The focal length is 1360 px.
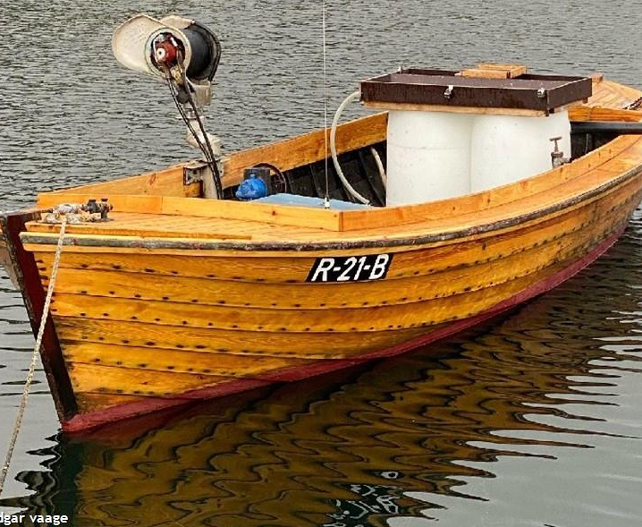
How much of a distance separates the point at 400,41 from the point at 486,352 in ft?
79.1

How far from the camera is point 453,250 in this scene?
12762 millimetres

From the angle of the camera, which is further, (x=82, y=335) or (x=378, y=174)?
(x=378, y=174)

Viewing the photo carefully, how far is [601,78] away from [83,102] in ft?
38.2

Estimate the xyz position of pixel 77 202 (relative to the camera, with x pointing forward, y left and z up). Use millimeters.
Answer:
(12166, 2177, 543)

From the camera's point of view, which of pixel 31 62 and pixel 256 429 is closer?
pixel 256 429

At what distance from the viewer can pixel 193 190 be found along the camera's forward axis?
547 inches

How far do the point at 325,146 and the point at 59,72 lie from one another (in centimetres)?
1659

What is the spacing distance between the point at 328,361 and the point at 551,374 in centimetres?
230

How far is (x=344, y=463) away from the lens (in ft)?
37.5

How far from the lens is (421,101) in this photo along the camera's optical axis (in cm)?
1477

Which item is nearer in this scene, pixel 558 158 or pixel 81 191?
pixel 81 191

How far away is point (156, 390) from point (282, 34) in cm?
2645

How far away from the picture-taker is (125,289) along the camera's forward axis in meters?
11.3

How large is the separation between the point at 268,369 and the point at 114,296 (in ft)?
5.85

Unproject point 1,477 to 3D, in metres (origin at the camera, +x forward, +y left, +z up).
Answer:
(9.81, 2.30, -1.54)

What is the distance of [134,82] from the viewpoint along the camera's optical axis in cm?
3011

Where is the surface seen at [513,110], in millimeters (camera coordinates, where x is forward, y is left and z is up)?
(14616, -2071, 1643)

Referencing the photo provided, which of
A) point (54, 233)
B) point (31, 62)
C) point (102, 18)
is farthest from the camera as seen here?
point (102, 18)

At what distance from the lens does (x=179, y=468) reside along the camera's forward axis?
11.3m

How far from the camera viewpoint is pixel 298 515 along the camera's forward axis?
10.5 m

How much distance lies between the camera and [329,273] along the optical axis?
1184cm

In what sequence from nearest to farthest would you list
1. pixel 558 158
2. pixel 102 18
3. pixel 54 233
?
pixel 54 233, pixel 558 158, pixel 102 18
